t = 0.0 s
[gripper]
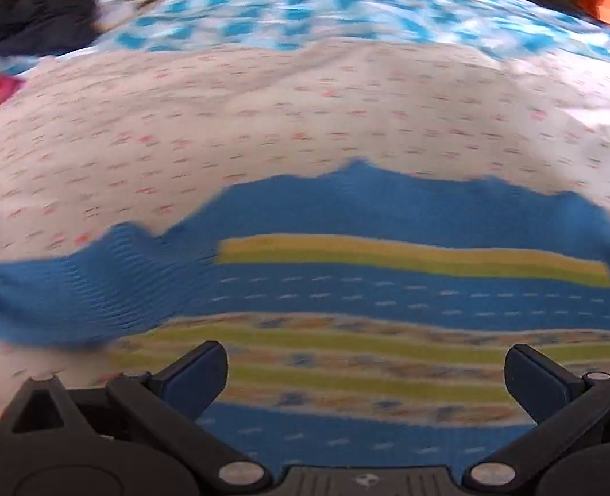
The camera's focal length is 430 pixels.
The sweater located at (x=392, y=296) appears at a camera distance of 25 cm.
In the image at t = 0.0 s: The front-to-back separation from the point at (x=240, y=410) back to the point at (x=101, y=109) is 28 cm.
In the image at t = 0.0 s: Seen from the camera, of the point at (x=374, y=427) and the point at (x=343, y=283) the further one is the point at (x=343, y=283).
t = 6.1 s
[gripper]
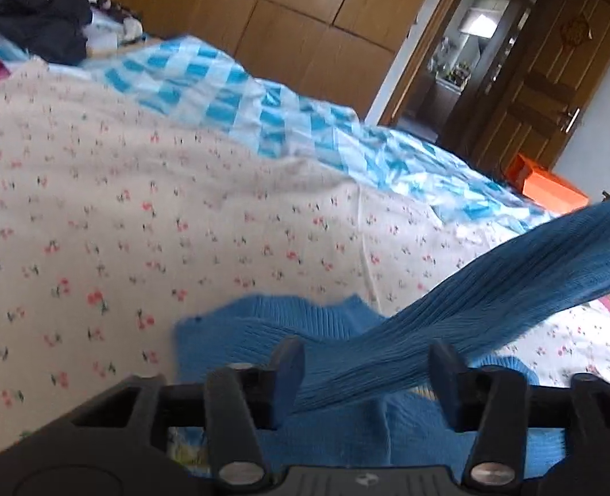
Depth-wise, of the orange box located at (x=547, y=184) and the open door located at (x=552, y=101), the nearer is the orange box.
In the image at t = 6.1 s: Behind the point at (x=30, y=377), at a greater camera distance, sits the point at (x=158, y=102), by 47 cm.
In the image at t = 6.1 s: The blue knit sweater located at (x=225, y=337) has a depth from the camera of 28 cm.
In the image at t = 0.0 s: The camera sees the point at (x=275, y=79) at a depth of 46 cm.
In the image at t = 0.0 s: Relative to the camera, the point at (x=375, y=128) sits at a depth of 40 cm.
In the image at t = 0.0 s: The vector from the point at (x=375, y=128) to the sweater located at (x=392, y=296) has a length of 21 cm.
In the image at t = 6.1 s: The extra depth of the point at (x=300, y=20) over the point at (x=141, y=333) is 176 cm.
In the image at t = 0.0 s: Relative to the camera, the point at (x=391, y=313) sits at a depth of 24 cm.
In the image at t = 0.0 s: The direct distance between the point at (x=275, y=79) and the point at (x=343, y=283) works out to 30 cm.
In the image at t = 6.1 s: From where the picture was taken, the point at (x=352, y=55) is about 218 cm away.
